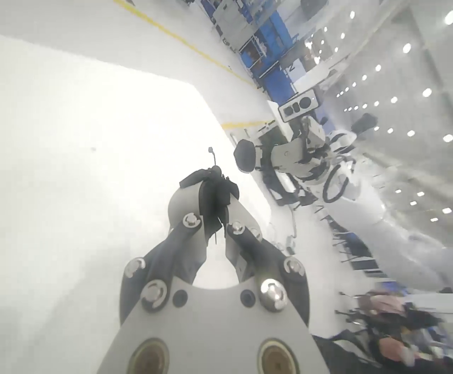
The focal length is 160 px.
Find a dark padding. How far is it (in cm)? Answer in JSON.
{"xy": [244, 153], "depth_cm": 28.0}
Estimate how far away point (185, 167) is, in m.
0.387
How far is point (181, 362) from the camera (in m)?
0.044
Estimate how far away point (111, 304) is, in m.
0.189
